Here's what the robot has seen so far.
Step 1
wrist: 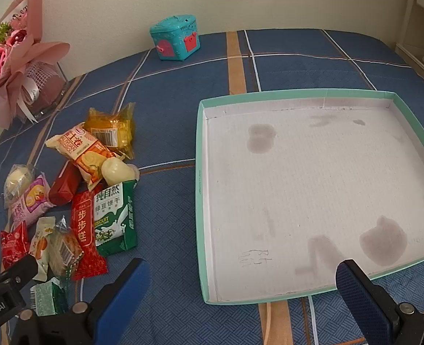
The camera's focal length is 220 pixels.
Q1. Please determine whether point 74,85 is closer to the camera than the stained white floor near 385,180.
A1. no

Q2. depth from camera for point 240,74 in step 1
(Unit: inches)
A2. 13 inches

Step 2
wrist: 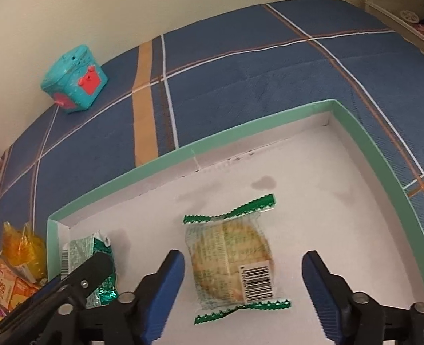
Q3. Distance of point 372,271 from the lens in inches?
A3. 4 inches

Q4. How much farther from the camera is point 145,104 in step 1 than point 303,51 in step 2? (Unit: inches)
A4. 4 inches

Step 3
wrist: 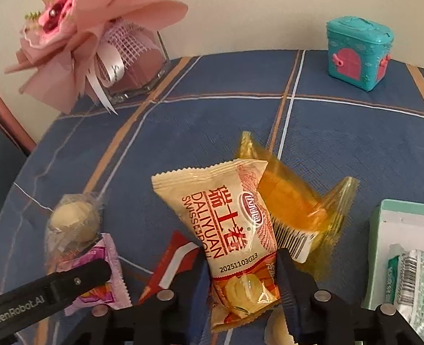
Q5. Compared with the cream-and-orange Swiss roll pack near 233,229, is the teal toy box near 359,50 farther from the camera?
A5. yes

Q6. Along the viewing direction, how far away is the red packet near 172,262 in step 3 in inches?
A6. 6 inches

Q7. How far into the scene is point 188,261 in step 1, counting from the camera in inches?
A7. 8 inches

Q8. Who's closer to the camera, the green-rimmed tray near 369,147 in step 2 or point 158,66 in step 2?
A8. the green-rimmed tray near 369,147 in step 2

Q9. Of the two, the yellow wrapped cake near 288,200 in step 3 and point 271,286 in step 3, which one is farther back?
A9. the yellow wrapped cake near 288,200 in step 3

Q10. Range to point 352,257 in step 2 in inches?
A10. 5 inches

